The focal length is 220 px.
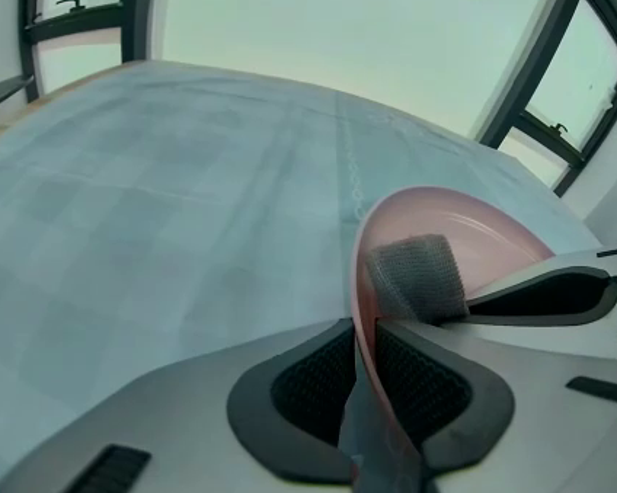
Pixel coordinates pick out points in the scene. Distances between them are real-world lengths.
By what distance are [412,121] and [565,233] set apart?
0.460 m

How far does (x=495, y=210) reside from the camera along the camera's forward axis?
18.2 cm

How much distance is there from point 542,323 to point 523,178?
64.0cm

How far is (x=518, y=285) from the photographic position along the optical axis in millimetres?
85

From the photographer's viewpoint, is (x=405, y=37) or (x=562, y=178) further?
(x=562, y=178)

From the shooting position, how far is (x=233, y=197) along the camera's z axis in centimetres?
18.0

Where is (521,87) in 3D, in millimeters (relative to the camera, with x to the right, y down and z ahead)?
(867, -655, 488)

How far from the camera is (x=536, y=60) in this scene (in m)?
0.381

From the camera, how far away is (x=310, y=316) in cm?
13.0

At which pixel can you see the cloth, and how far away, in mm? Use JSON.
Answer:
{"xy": [416, 277], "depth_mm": 115}

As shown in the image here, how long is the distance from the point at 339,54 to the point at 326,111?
538 mm

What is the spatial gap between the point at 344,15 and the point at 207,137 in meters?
0.778

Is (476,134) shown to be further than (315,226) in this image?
Yes

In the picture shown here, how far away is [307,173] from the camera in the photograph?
0.219m

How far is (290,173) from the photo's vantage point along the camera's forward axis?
0.214 meters

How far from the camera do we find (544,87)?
1.560ft

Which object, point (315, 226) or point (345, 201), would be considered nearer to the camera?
point (315, 226)

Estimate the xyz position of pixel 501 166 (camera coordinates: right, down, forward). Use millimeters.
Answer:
(501, -200, 409)
